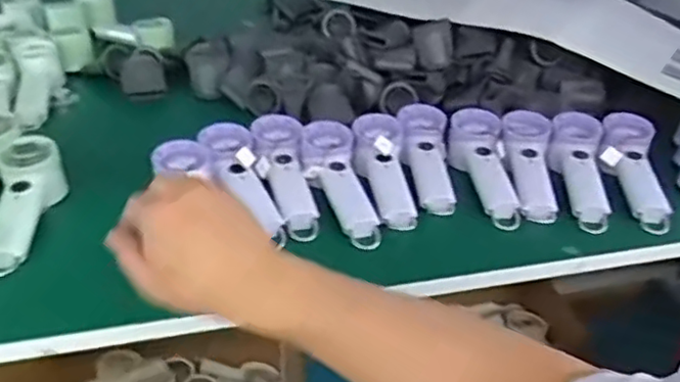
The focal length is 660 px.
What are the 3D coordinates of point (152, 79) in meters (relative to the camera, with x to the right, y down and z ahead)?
(-0.292, -0.174, 1.058)

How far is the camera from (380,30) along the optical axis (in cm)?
108.0

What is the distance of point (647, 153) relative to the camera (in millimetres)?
836

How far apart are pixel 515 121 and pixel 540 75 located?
0.894 ft

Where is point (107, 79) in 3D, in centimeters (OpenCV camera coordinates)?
(-37.8, -18.2, 110.7)

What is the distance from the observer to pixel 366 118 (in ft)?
2.819

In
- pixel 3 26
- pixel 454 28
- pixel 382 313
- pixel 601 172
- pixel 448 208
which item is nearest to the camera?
pixel 382 313

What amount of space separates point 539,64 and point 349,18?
333mm

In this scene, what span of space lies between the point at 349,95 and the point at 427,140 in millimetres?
196

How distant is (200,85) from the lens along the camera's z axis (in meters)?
1.075

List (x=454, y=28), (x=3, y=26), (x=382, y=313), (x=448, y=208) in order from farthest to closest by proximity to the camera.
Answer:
(x=3, y=26), (x=454, y=28), (x=448, y=208), (x=382, y=313)

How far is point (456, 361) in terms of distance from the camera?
17.82 inches

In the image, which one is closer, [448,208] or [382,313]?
[382,313]

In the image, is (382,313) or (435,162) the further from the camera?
(435,162)

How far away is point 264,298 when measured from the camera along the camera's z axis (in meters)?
0.454

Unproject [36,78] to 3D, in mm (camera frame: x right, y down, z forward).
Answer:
(-458, -170, 1030)

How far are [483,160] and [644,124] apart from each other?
22.2 centimetres

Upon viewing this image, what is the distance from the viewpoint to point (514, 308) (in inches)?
57.48

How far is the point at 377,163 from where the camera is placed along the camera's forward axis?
822 mm

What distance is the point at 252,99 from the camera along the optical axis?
1020 millimetres

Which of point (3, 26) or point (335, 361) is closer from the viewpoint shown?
point (335, 361)

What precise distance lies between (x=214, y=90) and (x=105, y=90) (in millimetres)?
175

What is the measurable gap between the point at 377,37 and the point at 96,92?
0.453 meters
